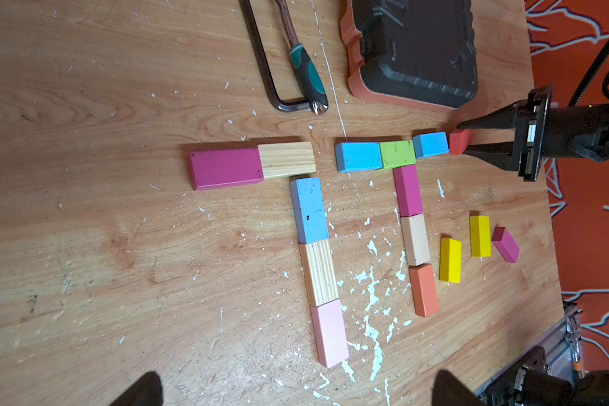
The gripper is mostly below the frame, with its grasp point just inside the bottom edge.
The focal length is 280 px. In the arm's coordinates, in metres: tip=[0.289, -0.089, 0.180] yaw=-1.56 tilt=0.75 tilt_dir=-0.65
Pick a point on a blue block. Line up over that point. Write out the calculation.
Blue block: at (305, 188)
Going straight down, the gripper lands at: (201, 310)
Gap right in the picture ≈ 0.093 m
Gap up in the picture ≈ 0.105 m
Picture right, in the arm's axes = (cos(yaw), sin(yaw)) = (cos(-1.56), sin(-1.56)) = (0.011, -1.000)
Picture up, in the arm's axes = (-sin(yaw), cos(yaw)) = (1.000, 0.011)
Move = gap right * picture right + gap up * picture up = 0.093 * (0.011, -1.000) + 0.105 * (1.000, 0.011) = (0.106, -0.092) m
Target = tip + move = (0.289, -0.089) + (0.106, -0.092) = (0.395, -0.181) m
Distance to move = sqrt(0.106^2 + (-0.092)^2) = 0.140 m
Lined up already (within 0.02 m)? 0.140 >= 0.02, so no
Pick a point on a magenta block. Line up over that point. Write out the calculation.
Magenta block: at (219, 168)
Going straight down, the gripper lands at: (201, 310)
Gap right in the picture ≈ 0.008 m
Gap up in the picture ≈ 0.113 m
Picture right, in the arm's axes = (cos(yaw), sin(yaw)) = (cos(-1.56), sin(-1.56)) = (0.011, -1.000)
Picture up, in the arm's axes = (-sin(yaw), cos(yaw)) = (1.000, 0.011)
Move = gap right * picture right + gap up * picture up = 0.008 * (0.011, -1.000) + 0.113 * (1.000, 0.011) = (0.113, -0.007) m
Target = tip + move = (0.289, -0.089) + (0.113, -0.007) = (0.402, -0.096) m
Distance to move = sqrt(0.113^2 + (-0.007)^2) = 0.113 m
Lined up already (within 0.02 m)? 0.113 >= 0.02, so no
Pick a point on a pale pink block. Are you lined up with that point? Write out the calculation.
Pale pink block: at (327, 314)
Going straight down, the gripper lands at: (201, 310)
Gap right in the picture ≈ 0.122 m
Gap up in the picture ≈ -0.012 m
Picture right, in the arm's axes = (cos(yaw), sin(yaw)) = (cos(-1.56), sin(-1.56)) = (0.011, -1.000)
Picture up, in the arm's axes = (-sin(yaw), cos(yaw)) = (1.000, 0.011)
Move = gap right * picture right + gap up * picture up = 0.122 * (0.011, -1.000) + (-0.012) * (1.000, 0.011) = (-0.011, -0.122) m
Target = tip + move = (0.289, -0.089) + (-0.011, -0.122) = (0.278, -0.211) m
Distance to move = sqrt((-0.011)^2 + (-0.122)^2) = 0.122 m
Lined up (within 0.02 m)? 0.122 >= 0.02, so no
